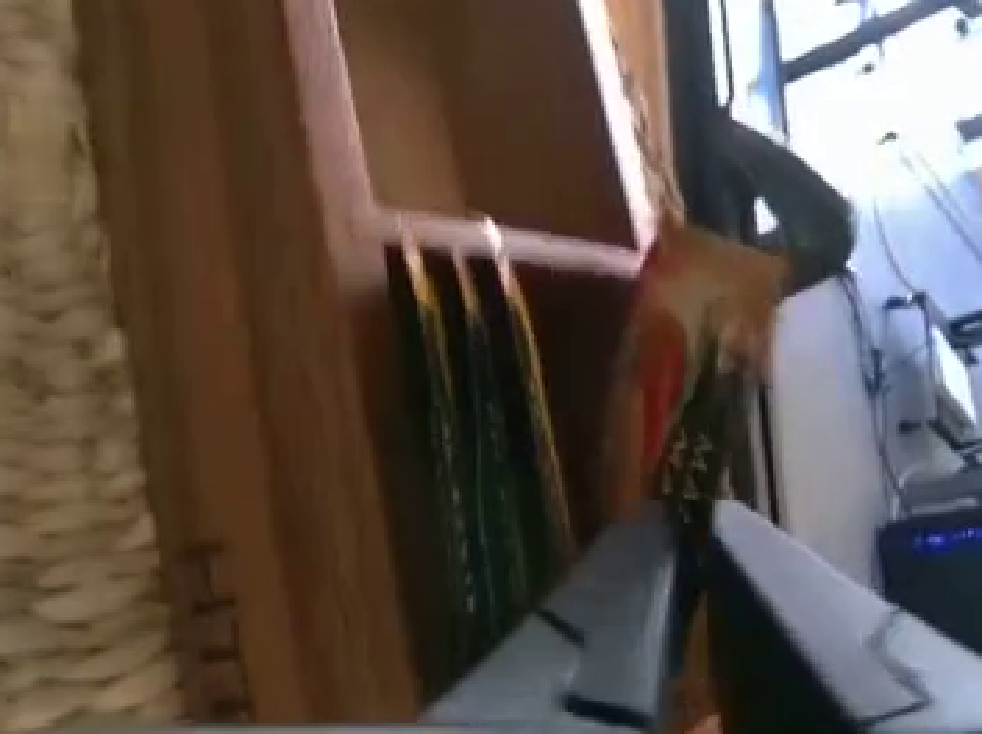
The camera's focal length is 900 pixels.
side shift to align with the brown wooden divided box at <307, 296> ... Left: 49 mm
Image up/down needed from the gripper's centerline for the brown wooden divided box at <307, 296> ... Up
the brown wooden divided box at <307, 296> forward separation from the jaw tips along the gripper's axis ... 15 mm
